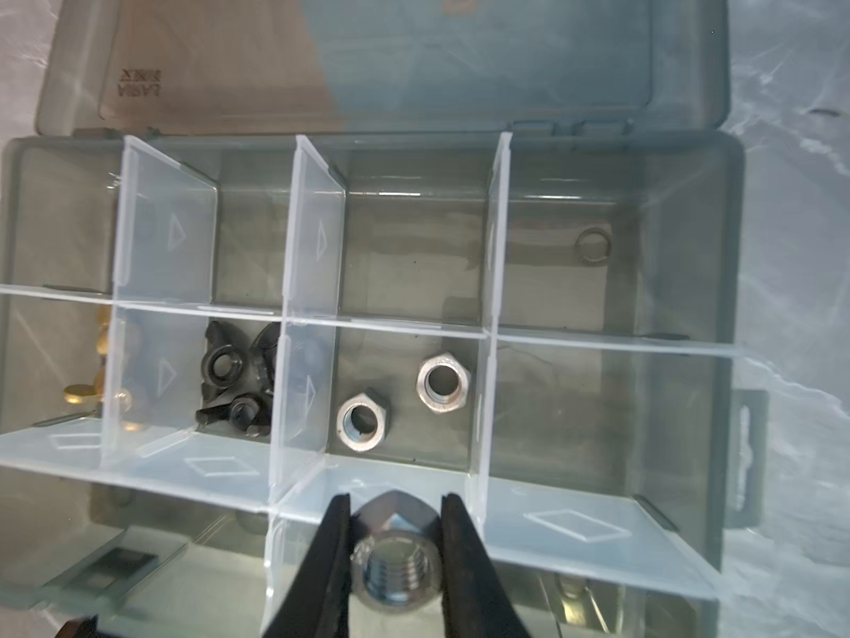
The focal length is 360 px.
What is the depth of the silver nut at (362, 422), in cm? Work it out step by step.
True size ~ 2.6 cm
Opposite edges: (337, 435), (387, 410)
Size in the image = sqrt((387 - 337)**2 + (435 - 410)**2) = 56 px
Distance from the camera = focal length * true size / size in the image = 360 * 2.6 / 56 = 16.7 cm
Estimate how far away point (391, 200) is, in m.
0.179
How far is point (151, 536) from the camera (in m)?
0.197
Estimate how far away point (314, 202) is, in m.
0.146
